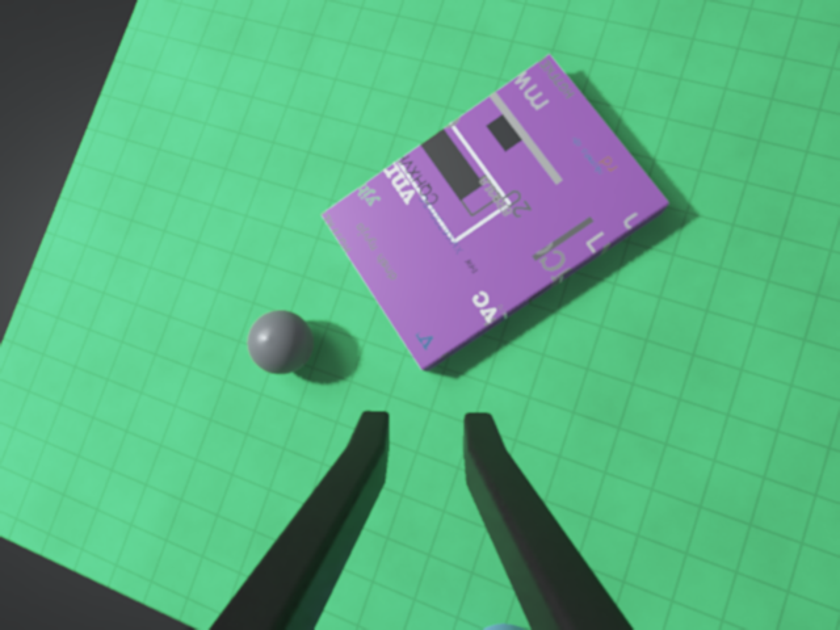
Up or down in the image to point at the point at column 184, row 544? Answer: down
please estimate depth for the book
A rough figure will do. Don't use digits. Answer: forty-three centimetres
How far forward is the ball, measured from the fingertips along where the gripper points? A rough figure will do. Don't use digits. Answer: twenty-five centimetres
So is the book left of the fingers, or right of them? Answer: right
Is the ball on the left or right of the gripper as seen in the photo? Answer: left
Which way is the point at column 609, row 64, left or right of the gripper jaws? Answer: right
